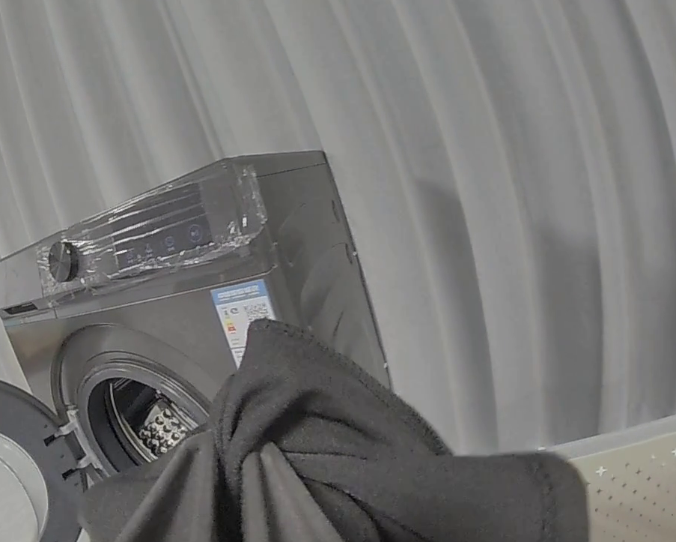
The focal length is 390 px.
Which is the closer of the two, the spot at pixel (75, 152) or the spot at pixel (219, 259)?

The spot at pixel (219, 259).

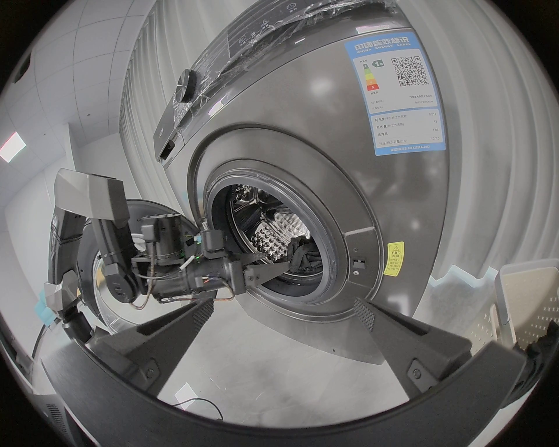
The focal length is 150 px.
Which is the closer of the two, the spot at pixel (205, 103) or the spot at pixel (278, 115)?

The spot at pixel (278, 115).

